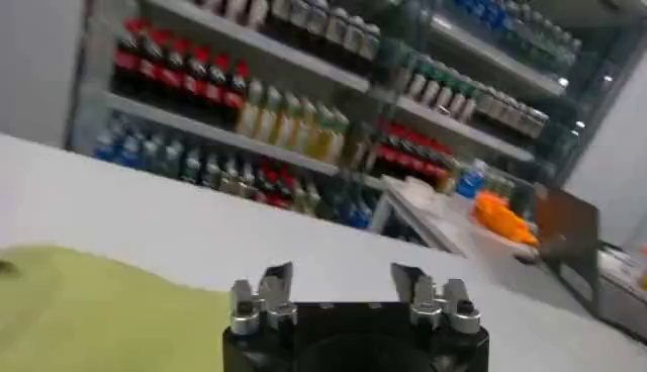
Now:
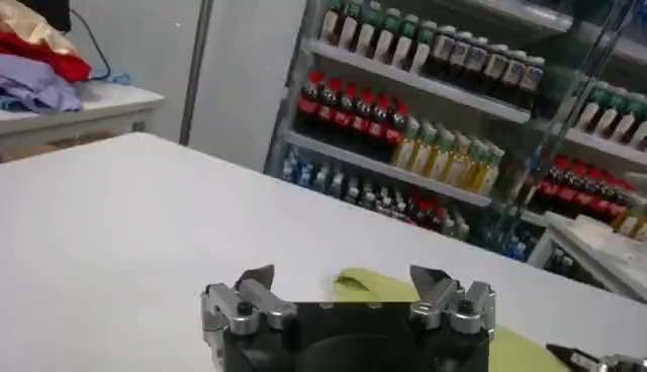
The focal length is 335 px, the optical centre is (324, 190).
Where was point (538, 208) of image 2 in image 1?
[376, 173]
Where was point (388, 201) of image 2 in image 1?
[234, 173]
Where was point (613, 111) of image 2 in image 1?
[435, 84]
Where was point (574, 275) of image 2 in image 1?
[411, 233]
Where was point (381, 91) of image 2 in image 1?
[225, 52]
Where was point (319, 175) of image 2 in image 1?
[151, 145]
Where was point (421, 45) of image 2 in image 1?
[258, 0]
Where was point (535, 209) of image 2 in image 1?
[374, 174]
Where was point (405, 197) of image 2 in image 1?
[254, 169]
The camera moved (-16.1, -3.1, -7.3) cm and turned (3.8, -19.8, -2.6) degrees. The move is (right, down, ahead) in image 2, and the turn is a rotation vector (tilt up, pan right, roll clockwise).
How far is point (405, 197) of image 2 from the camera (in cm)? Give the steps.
In image 1: (254, 169)
Lens distortion: small
Without the rotation = (254, 169) rotated by (-3.8, 19.8, 2.6) degrees = (372, 191)
Disparity in x = 372 - 405 = -33 px
Pixels from centre = 372 - 324 = 48 px
Depth = (focal length * move right - pixels from centre * move ahead) / disparity = (335 * (-16.1) - 48 * (-7.3)) / (-33) = (-5393.5 - (-350.4)) / (-33) = -5043.1 / (-33) = 152.8 cm
